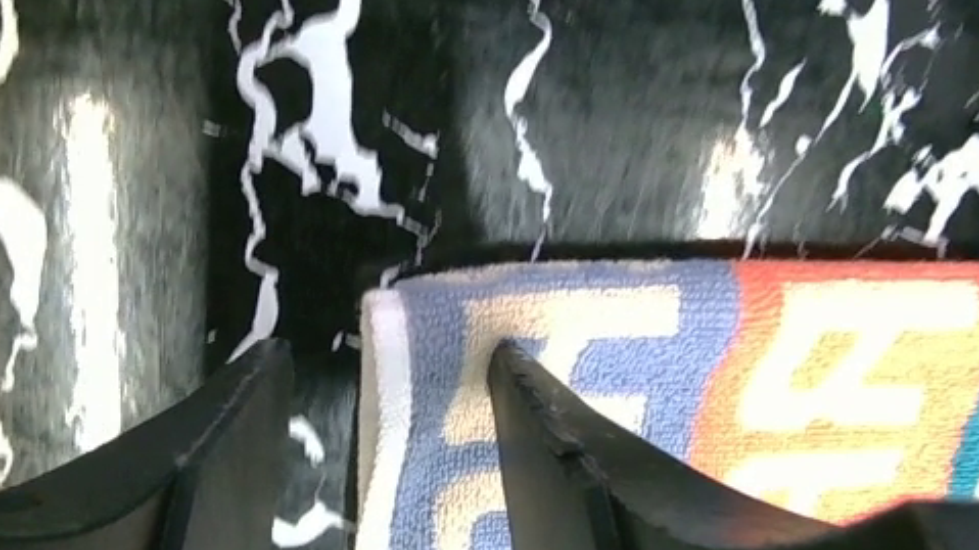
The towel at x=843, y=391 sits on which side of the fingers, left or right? Compared with the jaws, the towel at x=843, y=391 is off to the right.
